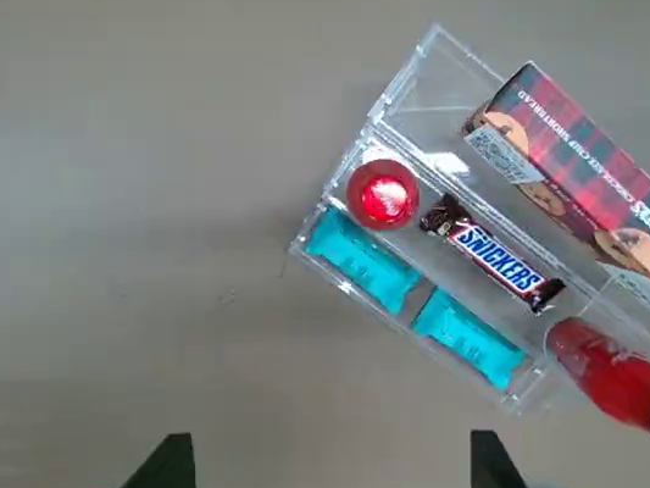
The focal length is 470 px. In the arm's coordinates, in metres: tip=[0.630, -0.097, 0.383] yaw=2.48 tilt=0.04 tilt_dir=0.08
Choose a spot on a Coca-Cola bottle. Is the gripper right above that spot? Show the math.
Coca-Cola bottle: pixel (384, 199)
Where the gripper would land: (366, 273)
Gap right in the picture ≈ 0.017 m
Gap up in the picture ≈ 0.076 m
Picture right, in the arm's axes = (cos(yaw), sin(yaw)) = (cos(2.48), sin(2.48)) = (-0.789, 0.614)
Picture up, in the arm's axes = (-sin(yaw), cos(yaw)) = (-0.614, -0.789)
Move = gap right × picture right + gap up × picture up = 0.017 × (-0.789, 0.614) + 0.076 × (-0.614, -0.789) = (-0.060, -0.050) m
Goal = tip + move = (0.630, -0.097) + (-0.060, -0.050) = (0.570, -0.147) m
Distance to move = √((-0.060)² + (-0.050)²) = 0.078 m
Lined up (within 0.02 m)? 0.078 ≥ 0.02, so no
